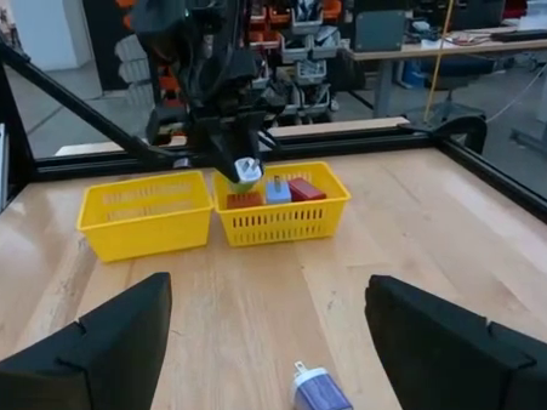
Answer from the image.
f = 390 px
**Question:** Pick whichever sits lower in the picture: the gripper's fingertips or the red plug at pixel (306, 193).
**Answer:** The gripper's fingertips.

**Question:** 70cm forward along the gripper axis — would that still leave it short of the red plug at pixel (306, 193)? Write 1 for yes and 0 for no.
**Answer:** 0

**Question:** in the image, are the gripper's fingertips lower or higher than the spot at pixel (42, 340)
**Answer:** Higher.

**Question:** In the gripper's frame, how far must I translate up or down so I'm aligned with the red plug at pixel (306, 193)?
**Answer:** Down by 7.9cm.

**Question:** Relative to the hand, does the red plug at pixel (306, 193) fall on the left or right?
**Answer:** Right.

